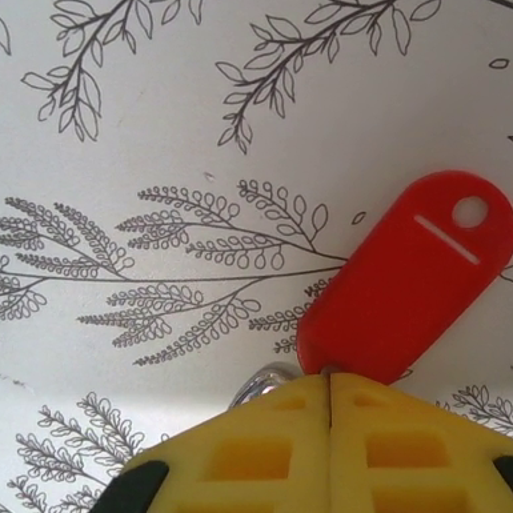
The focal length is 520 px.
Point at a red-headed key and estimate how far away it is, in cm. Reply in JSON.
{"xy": [419, 267], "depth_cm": 9.0}
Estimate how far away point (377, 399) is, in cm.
7.9
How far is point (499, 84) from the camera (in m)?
0.084
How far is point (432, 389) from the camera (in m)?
0.101
